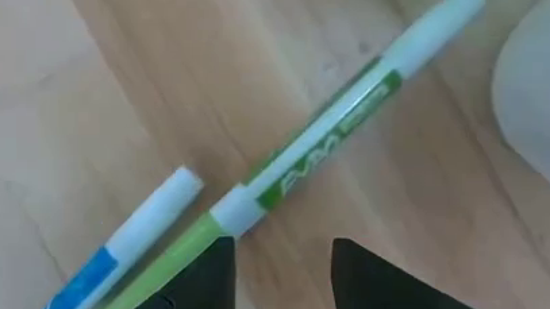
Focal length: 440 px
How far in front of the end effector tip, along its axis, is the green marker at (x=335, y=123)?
17 millimetres

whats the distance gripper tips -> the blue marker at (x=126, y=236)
44 millimetres

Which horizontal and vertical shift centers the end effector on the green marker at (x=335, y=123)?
Right 14 millimetres, up 29 millimetres

